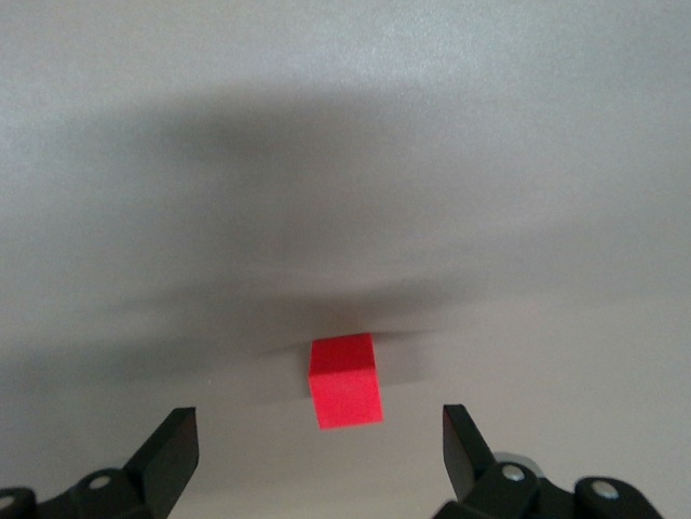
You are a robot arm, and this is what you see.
Determine whether the red cube is wider than 8.1cm. (Y/N)
=> N
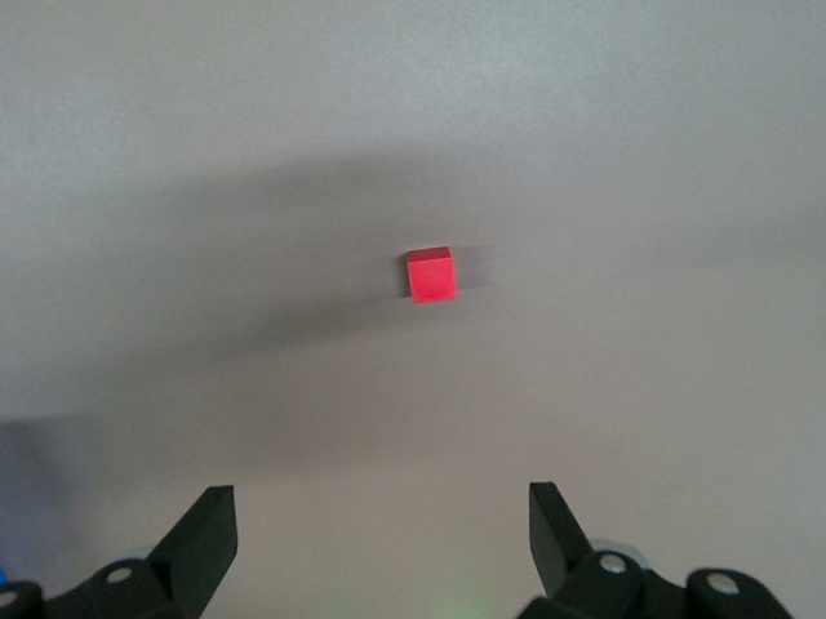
Determine whether the small bright red cube is wider than 6cm. (Y/N)
=> N
